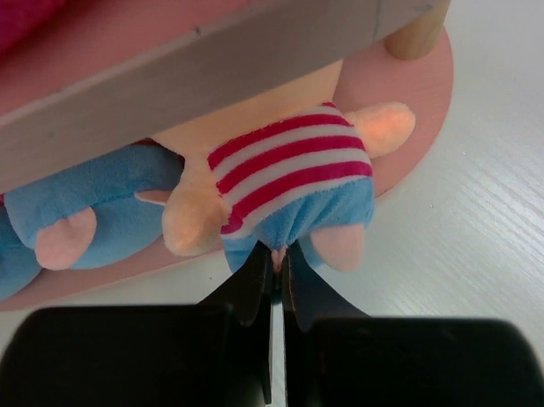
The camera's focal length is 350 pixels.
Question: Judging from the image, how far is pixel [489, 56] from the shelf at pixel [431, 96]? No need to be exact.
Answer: approx 6 cm

